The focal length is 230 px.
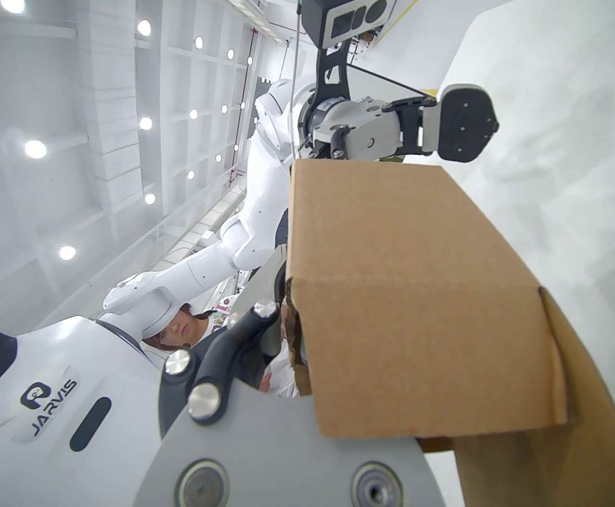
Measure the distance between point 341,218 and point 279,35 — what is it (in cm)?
635.6

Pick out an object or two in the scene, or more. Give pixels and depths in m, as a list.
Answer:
- carton (408, 312): 0.063 m

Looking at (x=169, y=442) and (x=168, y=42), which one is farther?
(x=168, y=42)

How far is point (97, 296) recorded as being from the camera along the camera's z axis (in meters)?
3.842

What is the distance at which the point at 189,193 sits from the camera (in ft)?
18.314

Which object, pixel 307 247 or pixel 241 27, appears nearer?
pixel 307 247

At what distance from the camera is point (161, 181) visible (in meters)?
4.529

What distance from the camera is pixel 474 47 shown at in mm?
337

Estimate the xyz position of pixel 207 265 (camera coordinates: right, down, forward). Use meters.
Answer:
(-0.214, 0.063, 0.503)

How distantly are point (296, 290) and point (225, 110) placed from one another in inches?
257.68

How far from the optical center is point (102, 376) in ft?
1.007

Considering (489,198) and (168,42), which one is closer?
(489,198)

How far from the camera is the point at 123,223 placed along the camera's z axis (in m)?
4.205

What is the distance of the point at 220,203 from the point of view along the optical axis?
6.411 m

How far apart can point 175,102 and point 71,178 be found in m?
2.239

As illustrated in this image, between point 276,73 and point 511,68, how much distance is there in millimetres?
6365

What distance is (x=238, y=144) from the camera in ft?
21.066

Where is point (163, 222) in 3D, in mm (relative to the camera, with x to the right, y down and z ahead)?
(-3117, -308, 4986)
